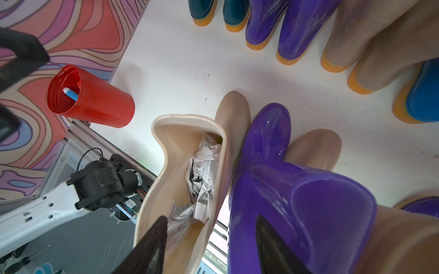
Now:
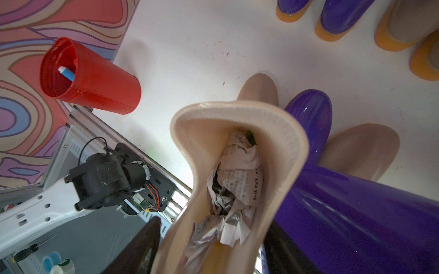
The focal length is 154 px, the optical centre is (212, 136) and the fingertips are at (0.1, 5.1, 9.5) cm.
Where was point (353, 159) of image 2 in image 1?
[307, 156]
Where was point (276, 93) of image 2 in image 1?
[248, 106]
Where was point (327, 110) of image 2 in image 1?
[286, 119]
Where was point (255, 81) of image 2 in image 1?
[229, 97]
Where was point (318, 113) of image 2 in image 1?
[279, 121]
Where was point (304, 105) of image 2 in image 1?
[268, 115]
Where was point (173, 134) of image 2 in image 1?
[154, 135]
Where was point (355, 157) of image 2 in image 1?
[309, 154]
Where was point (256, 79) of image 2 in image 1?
[231, 95]
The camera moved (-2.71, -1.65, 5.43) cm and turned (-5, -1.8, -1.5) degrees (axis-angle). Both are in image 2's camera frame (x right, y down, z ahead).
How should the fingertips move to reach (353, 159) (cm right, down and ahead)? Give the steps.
Same point in image 1: (307, 156)
Lens distortion: small
Without the rotation = (307, 156) rotated by (5, 1.8, 1.5) degrees = (313, 145)
Disparity in x = 313 − 353 = -40 px
Pixels from centre = 313 − 212 = 101 px
Depth = (focal length × move right − pixels from centre × move ahead) / disparity = (154 × (-2.71) − 101 × 5.43) / (-40) = (-417.34 − 548.43) / (-40) = -965.77 / (-40) = 24.1 cm
Right of the camera ≈ 22.3 cm
Down from the camera ≈ 3.4 cm
From the fingertips = (right, down, depth) − fingertips = (22.3, 3.4, 24.1) − (0.1, 5.1, 9.5) = (22.2, -1.7, 14.6) cm
Between the fingers? no
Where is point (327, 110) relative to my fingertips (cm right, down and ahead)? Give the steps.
Same point in image 1: (286, 119)
Lens distortion: small
Without the rotation = (286, 119) rotated by (5, 1.8, 1.5) degrees = (294, 107)
Disparity in x = 294 − 327 = -33 px
Pixels from centre = 294 − 212 = 82 px
Depth = (focal length × move right − pixels from centre × move ahead) / disparity = (154 × (-2.71) − 82 × 5.43) / (-33) = (-417.34 − 445.26) / (-33) = -862.6 / (-33) = 26.1 cm
Right of the camera ≈ 19.8 cm
Down from the camera ≈ -4.2 cm
From the fingertips = (right, down, depth) − fingertips = (19.8, -4.2, 26.1) − (0.1, 5.1, 9.5) = (19.7, -9.3, 16.6) cm
Between the fingers? no
